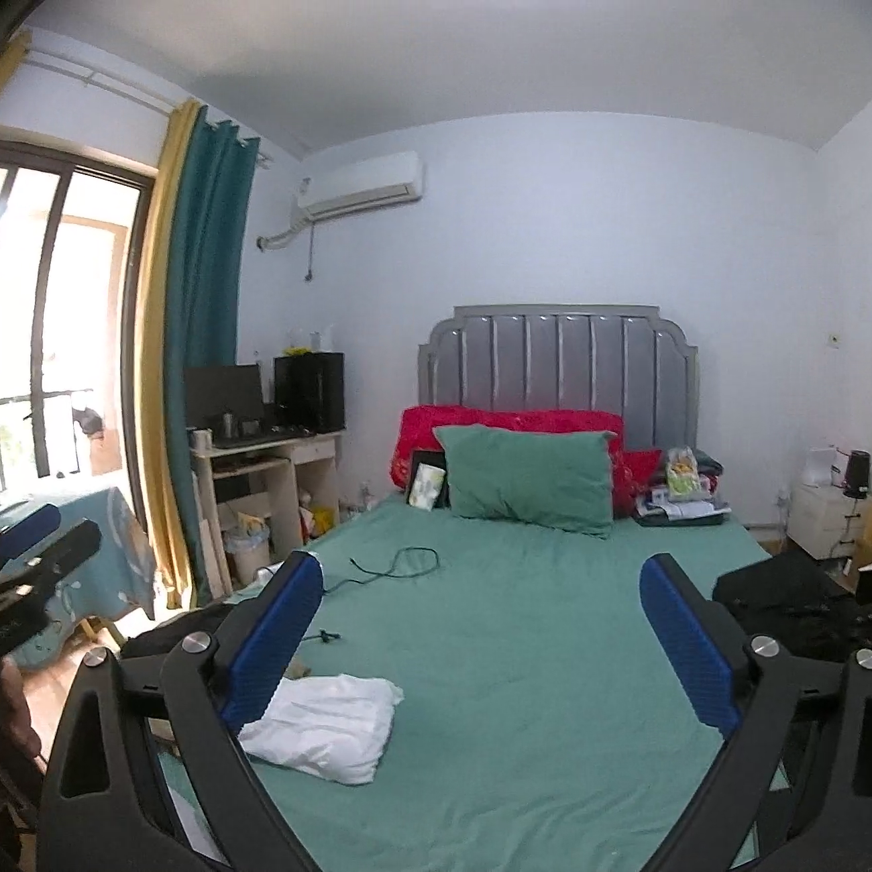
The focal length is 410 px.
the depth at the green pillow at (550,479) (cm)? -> 144.2 centimetres
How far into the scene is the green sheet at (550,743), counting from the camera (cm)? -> 49.8 centimetres
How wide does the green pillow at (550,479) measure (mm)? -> 320 millimetres
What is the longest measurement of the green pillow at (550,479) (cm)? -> 61.9 centimetres
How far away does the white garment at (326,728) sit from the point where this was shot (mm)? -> 469 millimetres
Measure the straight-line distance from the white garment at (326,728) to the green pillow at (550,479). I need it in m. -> 1.118 metres
